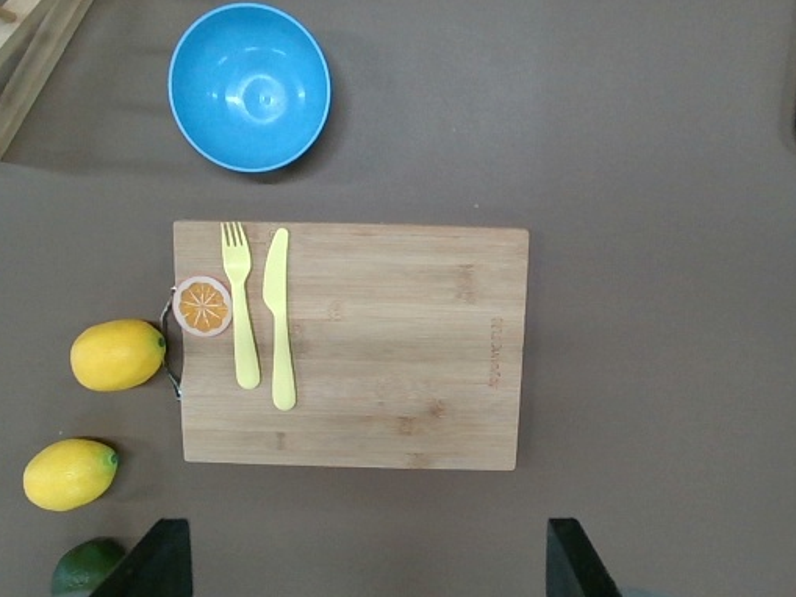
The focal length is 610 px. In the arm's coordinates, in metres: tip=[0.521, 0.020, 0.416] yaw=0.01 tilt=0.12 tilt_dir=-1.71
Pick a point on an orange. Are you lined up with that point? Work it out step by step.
Orange: at (204, 308)
Where the gripper would land: (404, 280)
Error right in the image: about -0.188 m
Error up in the image: about -0.022 m
Image right, in the arm's axes = (cos(yaw), sin(yaw)) = (cos(0.01), sin(0.01)) = (1.000, 0.010)
Image up, in the arm's axes = (-sin(yaw), cos(yaw)) = (-0.010, 1.000)
Move = error right * image right + error up * image up = -0.188 * (1.000, 0.010) + (-0.022) * (-0.010, 1.000) = (-0.188, -0.024) m
New position = tip + move = (0.521, 0.020) + (-0.188, -0.024) = (0.333, -0.004) m
Length of the move = sqrt((-0.188)^2 + (-0.024)^2) = 0.190 m
Lined up (within 0.02 m)? 0.190 >= 0.02, so no
